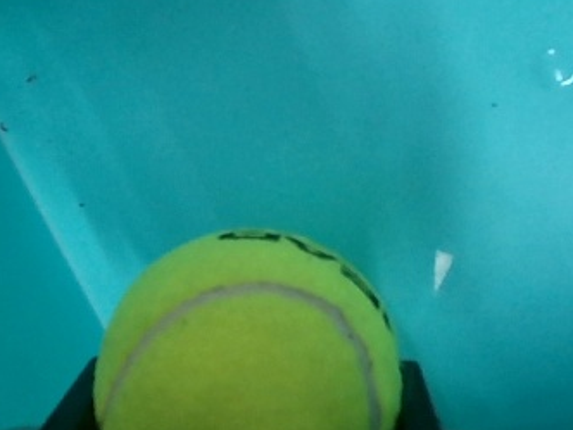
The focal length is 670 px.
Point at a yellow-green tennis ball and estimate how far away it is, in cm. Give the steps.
Position in the image: (251, 380)
Endpoints: (95, 395), (399, 395)
Span in pixels = 399 - 95 = 304 px
True span ≈ 5.8 cm
Distance from the camera = focal length × true span / span in pixels = 670 × 5.8 / 304 = 12.8 cm
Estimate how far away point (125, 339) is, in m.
0.127
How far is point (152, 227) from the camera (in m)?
0.198
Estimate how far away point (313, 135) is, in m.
0.178
